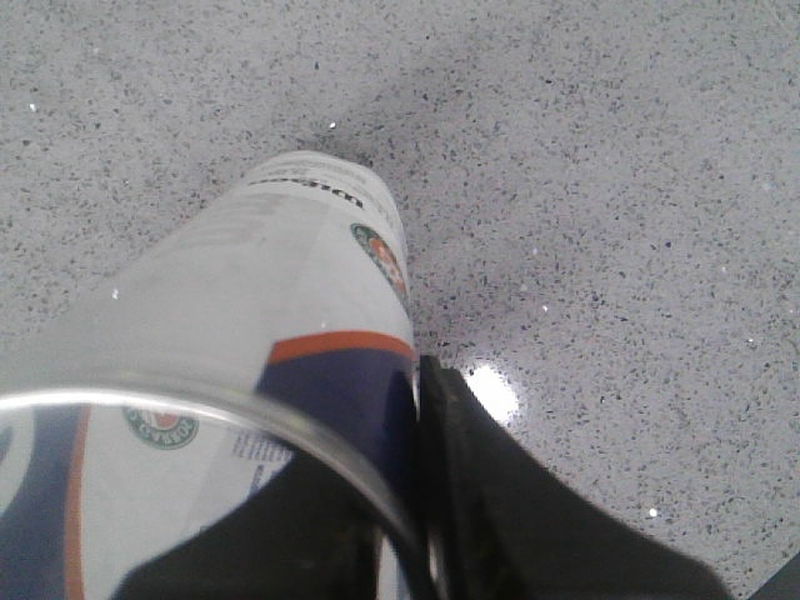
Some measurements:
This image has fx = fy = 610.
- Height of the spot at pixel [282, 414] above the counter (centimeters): 19.8
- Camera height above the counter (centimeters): 28.2
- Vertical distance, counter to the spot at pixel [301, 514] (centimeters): 20.6
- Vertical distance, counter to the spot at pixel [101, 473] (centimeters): 14.5
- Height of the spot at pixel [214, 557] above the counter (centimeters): 21.7
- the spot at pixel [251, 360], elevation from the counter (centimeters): 19.1
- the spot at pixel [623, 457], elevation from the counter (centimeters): 0.0
